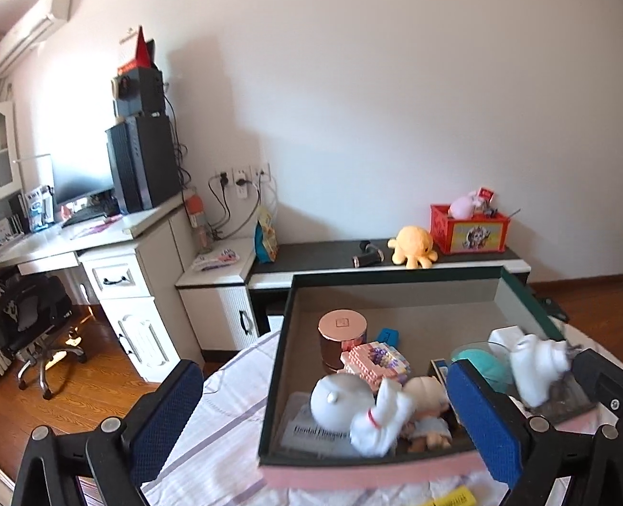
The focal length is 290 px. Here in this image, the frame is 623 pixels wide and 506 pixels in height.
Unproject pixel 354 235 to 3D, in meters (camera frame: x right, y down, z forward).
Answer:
(0.202, -0.086, 1.390)

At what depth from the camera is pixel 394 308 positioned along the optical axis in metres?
0.366

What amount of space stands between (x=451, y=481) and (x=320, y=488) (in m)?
0.103

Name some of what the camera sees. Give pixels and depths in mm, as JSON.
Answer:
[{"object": "copper-lidded jar", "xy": [344, 335], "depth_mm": 258}, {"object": "striped cloth", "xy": [215, 502], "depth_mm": 155}, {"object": "box", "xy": [368, 469], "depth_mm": 146}, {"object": "pink brick donut", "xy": [375, 364], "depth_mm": 228}]

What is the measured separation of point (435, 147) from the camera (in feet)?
3.957

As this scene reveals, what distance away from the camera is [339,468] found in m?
0.147

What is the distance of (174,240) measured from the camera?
1.103 m

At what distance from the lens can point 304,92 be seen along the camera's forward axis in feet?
3.743

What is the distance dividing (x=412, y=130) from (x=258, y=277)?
36.27 inches

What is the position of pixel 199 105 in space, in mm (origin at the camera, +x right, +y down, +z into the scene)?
(-513, -682, 1160)

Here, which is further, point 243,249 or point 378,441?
point 243,249

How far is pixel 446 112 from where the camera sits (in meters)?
1.138

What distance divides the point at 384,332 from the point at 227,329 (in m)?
0.981

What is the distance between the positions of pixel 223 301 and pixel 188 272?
0.672 feet

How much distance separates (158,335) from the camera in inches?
39.43

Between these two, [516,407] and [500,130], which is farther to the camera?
[500,130]

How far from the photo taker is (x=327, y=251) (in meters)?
1.287
